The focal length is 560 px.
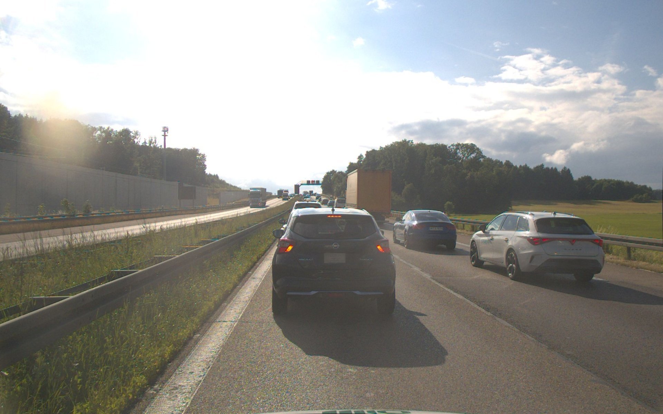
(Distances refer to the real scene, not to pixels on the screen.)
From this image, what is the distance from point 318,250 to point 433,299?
2.79 meters

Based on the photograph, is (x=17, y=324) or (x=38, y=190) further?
(x=38, y=190)

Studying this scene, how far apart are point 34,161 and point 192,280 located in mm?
48889

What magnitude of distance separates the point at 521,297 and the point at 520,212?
3.45 meters

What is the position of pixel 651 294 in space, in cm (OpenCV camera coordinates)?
(573, 157, 1014)

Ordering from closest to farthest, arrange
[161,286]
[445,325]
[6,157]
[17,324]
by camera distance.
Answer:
1. [17,324]
2. [161,286]
3. [445,325]
4. [6,157]

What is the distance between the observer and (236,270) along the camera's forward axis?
1206 cm

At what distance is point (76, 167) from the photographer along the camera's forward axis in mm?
60005

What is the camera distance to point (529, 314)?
7.93 meters

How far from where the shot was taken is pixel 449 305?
8.50 m

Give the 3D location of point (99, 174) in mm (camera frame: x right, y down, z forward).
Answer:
(-28324, -3283, 66626)

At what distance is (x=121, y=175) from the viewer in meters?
74.4

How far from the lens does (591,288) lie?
10728mm

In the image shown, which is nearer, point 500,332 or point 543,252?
point 500,332

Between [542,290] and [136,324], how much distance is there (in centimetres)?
766

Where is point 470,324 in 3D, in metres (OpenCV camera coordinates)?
(1.74, 1.51, 7.27)

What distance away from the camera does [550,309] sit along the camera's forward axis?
27.4ft

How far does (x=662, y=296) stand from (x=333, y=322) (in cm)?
635

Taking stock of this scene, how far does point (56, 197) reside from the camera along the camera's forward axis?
55.0 m

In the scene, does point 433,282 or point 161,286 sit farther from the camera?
point 433,282

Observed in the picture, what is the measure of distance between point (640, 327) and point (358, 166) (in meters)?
34.2

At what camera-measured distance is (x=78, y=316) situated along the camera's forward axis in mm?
4767

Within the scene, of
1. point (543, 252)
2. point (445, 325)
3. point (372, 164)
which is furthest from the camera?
point (372, 164)
